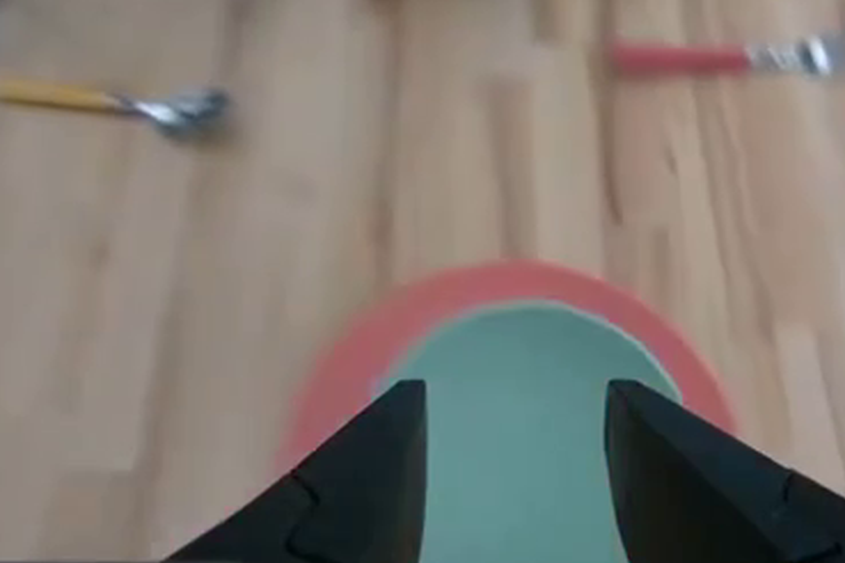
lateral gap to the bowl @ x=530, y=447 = right 2.8 cm
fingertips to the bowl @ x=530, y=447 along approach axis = 23.9 cm
